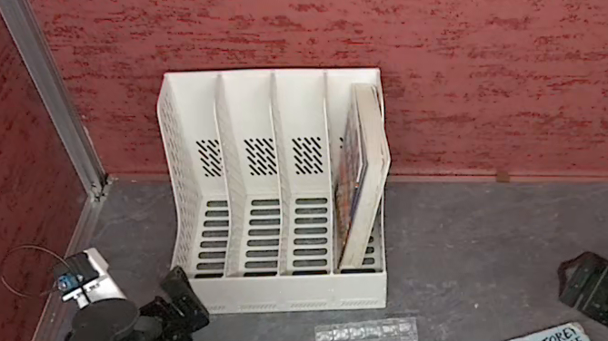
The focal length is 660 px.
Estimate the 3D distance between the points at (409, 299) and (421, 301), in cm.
2.0
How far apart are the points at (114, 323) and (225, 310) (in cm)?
47.0
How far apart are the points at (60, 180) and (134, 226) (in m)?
0.15
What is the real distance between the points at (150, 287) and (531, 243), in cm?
65.0
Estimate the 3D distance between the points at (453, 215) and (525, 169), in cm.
18.7
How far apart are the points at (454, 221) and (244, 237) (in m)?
0.37
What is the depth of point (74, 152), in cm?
119.6
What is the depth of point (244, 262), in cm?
110.6
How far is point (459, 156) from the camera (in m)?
1.23
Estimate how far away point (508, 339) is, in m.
0.99
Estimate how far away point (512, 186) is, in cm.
124.1
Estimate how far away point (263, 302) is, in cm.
102.8
